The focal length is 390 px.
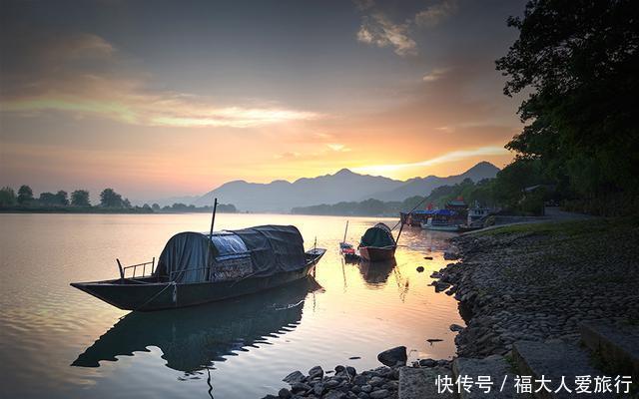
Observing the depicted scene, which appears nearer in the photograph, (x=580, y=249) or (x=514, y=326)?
(x=514, y=326)

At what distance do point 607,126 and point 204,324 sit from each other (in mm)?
19955

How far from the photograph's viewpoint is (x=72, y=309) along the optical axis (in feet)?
75.5

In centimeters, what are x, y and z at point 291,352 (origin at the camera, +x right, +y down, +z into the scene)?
(-117, 633, 1600)

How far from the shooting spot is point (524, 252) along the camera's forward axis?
28984mm

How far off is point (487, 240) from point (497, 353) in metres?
33.9

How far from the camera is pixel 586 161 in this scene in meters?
48.1

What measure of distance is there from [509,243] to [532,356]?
104 ft

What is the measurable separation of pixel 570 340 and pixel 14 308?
2765cm

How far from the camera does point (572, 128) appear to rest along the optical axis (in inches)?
631

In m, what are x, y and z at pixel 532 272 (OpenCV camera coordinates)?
(11.47, 3.95, 20.86)

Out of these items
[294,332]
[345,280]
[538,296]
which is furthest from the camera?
[345,280]

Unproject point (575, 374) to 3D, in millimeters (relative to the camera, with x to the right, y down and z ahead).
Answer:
(4631, 3168, 7008)

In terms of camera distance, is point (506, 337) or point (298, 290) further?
point (298, 290)

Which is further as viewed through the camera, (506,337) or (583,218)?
(583,218)

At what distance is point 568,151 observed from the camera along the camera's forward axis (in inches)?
798

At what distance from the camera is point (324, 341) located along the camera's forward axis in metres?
17.3

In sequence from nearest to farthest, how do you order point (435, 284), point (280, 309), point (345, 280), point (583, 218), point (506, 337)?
point (506, 337) → point (280, 309) → point (435, 284) → point (345, 280) → point (583, 218)

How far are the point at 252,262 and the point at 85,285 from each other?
33.1 feet

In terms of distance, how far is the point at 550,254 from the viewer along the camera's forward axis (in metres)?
25.1

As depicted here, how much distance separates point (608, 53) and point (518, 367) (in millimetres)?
14328

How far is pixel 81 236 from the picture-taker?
77.6 m

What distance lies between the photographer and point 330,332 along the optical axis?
18.7 meters
